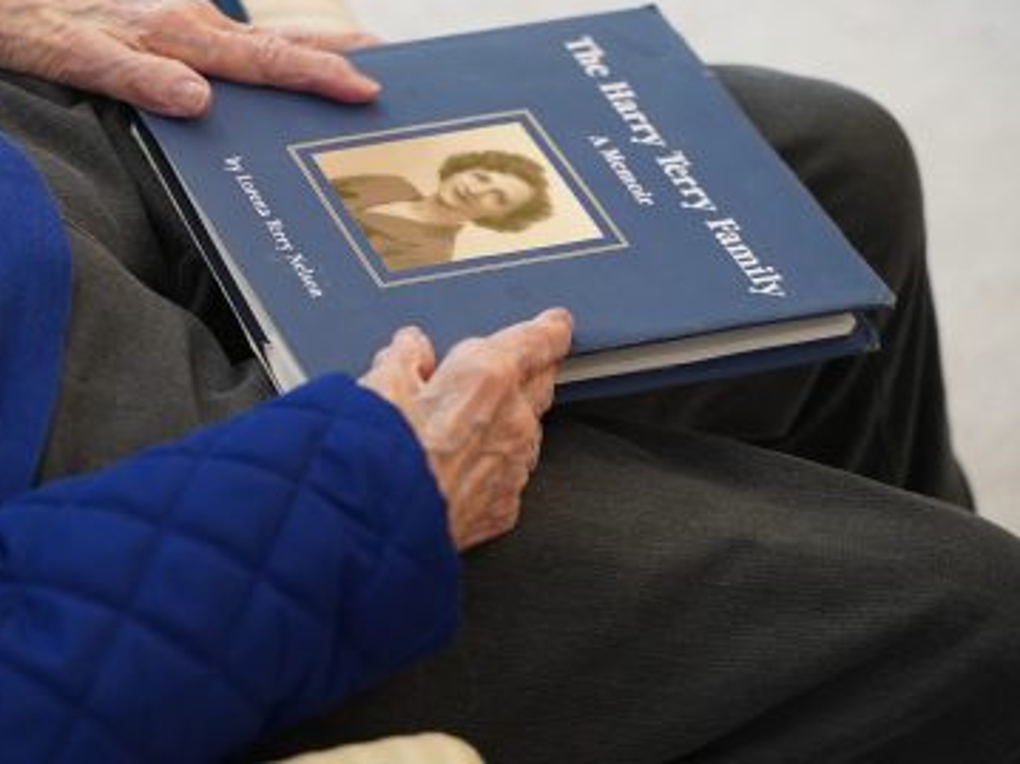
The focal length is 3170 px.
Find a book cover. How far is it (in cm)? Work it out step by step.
Location: (521, 211)
Edges: (163, 177), (885, 285)
Span in the image = √((885 - 163)² + (285 - 177)²) = 730 px
Physical span ≈ 28.0 cm
Distance = focal length × physical span / span in the image = 3170 × 28.0 / 730 = 121.6 cm
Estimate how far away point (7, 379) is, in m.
1.146
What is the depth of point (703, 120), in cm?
126.5
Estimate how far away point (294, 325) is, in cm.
117.2
